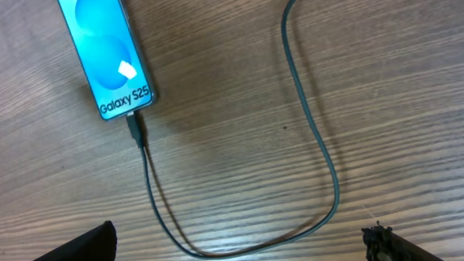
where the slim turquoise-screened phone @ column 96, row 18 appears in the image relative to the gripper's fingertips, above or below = above
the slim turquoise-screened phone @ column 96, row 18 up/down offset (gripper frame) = 8 centimetres up
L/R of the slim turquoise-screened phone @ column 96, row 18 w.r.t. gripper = left
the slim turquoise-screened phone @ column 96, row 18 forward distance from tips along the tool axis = 20 centimetres
